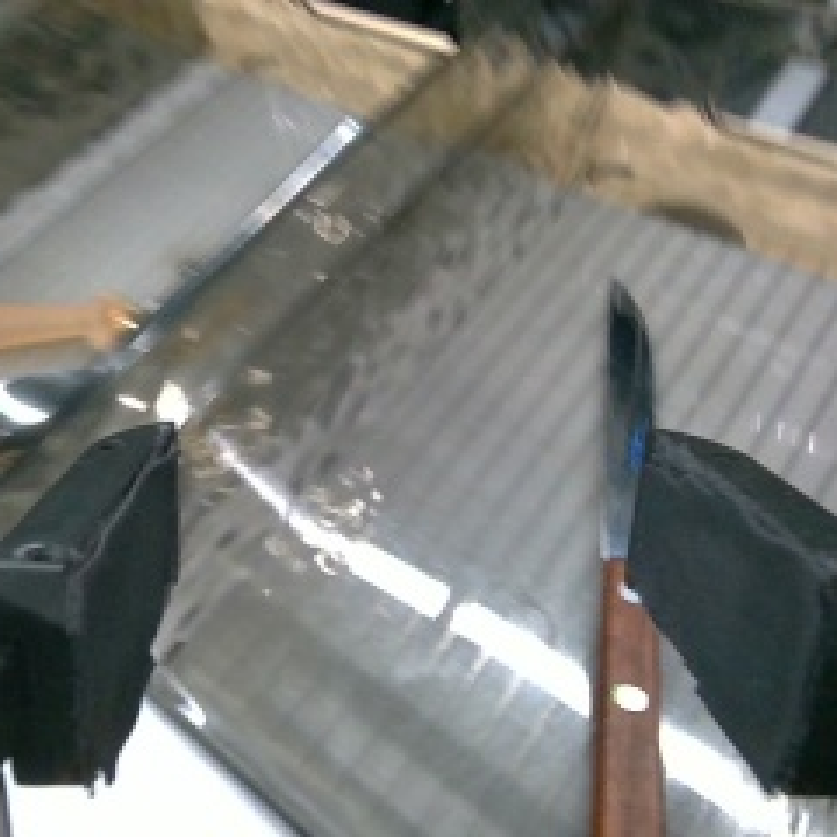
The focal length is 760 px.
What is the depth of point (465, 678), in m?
0.198
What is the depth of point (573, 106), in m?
0.263
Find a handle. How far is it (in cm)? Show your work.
Location: (626, 699)
Opposite edges: (594, 699), (657, 699)
Size in the image = 657 - 594 = 63 px
Actual size ≈ 1.5 cm
Depth = focal length × actual size / size in the image = 760 × 1.5 / 63 = 18.1 cm
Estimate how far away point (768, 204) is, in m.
0.263
